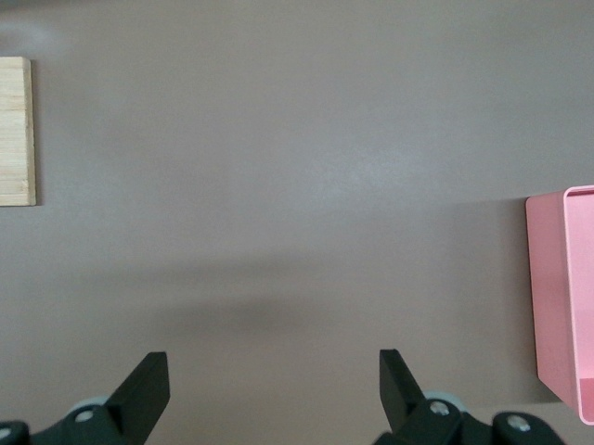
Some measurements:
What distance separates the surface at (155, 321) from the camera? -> The camera is separated from the surface at (155, 321) by 59.6 centimetres.
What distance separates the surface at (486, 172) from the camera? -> The camera is separated from the surface at (486, 172) by 57.2 centimetres.
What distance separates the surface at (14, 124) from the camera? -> The camera is separated from the surface at (14, 124) by 57.7 centimetres.
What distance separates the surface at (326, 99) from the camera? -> The camera is separated from the surface at (326, 99) by 57.7 centimetres.
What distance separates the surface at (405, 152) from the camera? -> The camera is separated from the surface at (405, 152) by 57.6 centimetres.
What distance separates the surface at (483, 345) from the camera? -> The camera is separated from the surface at (483, 345) by 58.1 centimetres.
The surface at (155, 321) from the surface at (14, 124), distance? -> The Euclidean distance from the surface at (155, 321) to the surface at (14, 124) measures 39.3 centimetres.
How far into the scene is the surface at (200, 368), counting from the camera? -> The surface at (200, 368) has a depth from the camera of 59.6 centimetres.
